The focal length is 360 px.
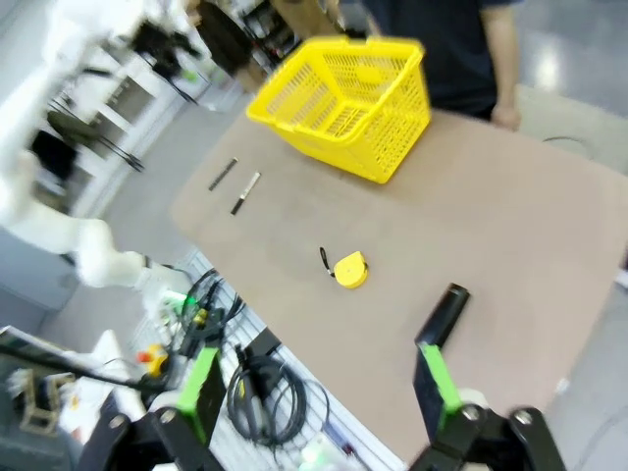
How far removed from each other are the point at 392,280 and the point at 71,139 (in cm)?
417.0

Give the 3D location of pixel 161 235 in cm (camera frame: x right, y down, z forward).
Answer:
(-130.7, -7.2, 286.0)

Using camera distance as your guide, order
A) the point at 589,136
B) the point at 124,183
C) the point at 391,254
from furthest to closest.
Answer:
1. the point at 124,183
2. the point at 589,136
3. the point at 391,254

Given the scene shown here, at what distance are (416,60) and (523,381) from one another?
21.63 inches

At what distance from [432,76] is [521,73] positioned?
1.45 meters

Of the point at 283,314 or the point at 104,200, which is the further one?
the point at 104,200

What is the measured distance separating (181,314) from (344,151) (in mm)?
744

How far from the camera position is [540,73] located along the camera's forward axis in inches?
64.63

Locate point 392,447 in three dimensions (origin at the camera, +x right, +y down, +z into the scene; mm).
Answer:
(121, 315, 482)

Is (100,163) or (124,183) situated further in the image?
(124,183)

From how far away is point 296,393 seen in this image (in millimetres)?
764

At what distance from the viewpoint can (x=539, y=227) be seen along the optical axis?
0.51 m

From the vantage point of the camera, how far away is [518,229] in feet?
1.73

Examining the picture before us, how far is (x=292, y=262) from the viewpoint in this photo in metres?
0.76

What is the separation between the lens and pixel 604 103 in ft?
4.41

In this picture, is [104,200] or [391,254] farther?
[104,200]

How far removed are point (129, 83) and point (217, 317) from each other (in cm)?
373.1

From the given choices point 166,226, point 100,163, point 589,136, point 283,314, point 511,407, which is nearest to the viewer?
point 511,407

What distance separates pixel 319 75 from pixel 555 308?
28.96 inches

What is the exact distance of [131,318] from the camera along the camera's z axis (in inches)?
103.42

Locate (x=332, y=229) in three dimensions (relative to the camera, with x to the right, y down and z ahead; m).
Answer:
(0.036, -0.032, 0.740)

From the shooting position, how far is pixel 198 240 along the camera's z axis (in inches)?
38.63

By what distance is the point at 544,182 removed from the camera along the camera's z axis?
529 millimetres
